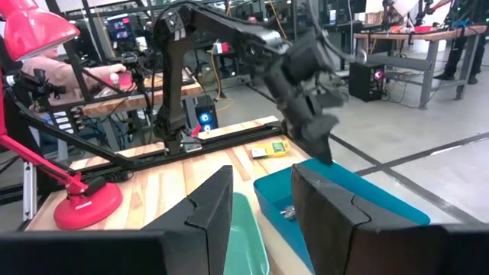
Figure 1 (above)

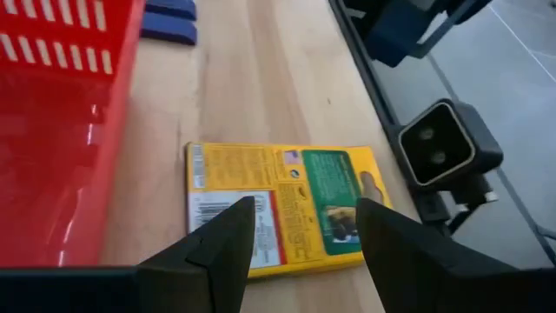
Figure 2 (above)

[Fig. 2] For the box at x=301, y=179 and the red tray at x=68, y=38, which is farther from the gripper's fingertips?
red tray

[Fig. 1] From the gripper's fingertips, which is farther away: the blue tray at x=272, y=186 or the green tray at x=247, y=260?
blue tray

